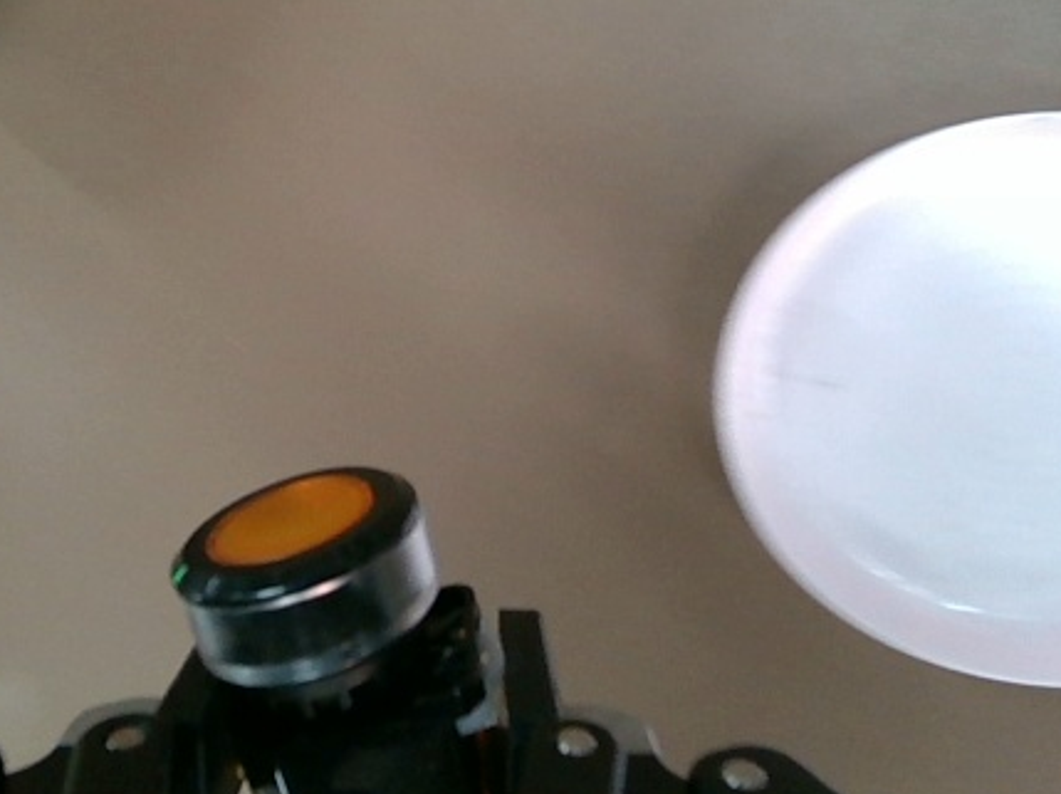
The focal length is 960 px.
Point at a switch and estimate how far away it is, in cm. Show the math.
Pixel: (310, 589)
Edge pixels: (192, 624), (429, 536)
Apparent span = √((429 - 192)² + (624 - 536)²) = 253 px
Physical span ≈ 3.3 cm
Depth = focal length · physical span / apparent span = 960 · 3.3 / 253 = 12.5 cm
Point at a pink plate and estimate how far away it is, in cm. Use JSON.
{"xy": [997, 392], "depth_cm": 30.8}
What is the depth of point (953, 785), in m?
0.343
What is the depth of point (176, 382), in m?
0.467
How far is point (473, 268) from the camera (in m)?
0.383
